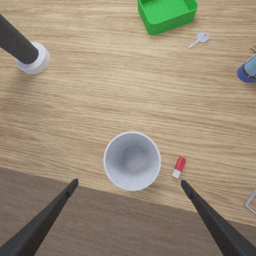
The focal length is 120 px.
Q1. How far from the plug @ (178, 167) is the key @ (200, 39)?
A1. 32.1cm.

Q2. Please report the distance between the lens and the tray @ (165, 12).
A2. 33.3cm.

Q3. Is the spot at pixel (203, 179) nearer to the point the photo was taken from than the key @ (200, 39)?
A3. Yep.

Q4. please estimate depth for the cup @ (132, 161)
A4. 26.4cm.

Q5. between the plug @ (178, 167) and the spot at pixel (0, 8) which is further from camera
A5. The spot at pixel (0, 8).

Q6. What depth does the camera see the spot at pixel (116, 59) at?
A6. 32.4cm.

